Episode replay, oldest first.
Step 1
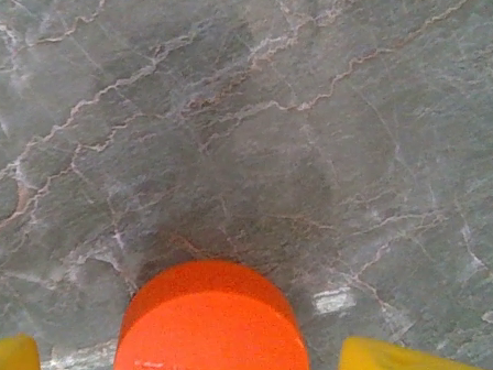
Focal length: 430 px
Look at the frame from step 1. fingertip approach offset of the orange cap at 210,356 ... 1.2 cm.
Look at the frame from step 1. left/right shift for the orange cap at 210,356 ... Right: 0.5 cm.
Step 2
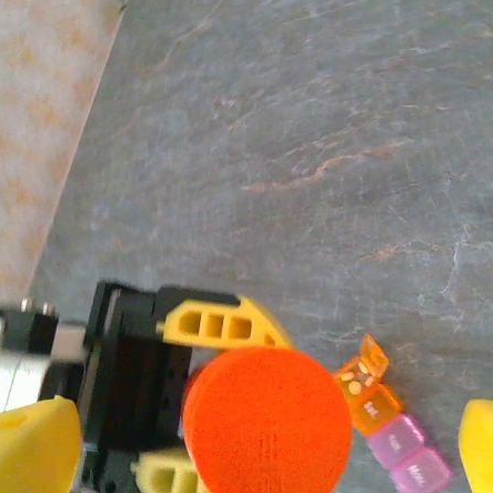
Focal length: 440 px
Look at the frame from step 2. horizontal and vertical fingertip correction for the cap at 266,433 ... Left: 0.1 cm, down: 3.2 cm.
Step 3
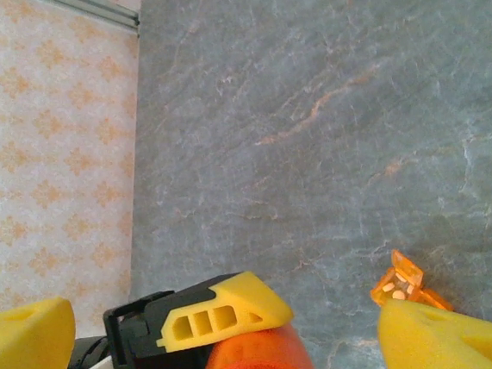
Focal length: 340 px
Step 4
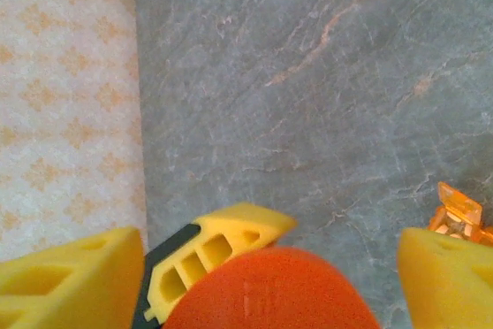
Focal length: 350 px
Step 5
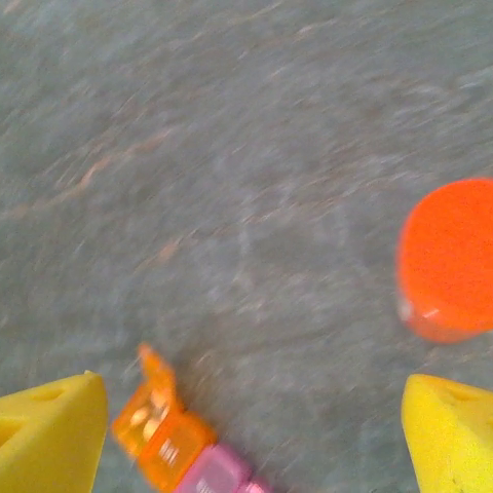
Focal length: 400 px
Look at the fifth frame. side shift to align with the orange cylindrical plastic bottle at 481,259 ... Right: 7.7 cm.
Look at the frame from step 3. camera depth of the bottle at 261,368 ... 11.5 cm.
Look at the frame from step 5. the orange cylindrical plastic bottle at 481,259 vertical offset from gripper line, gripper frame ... Up: 0.8 cm.
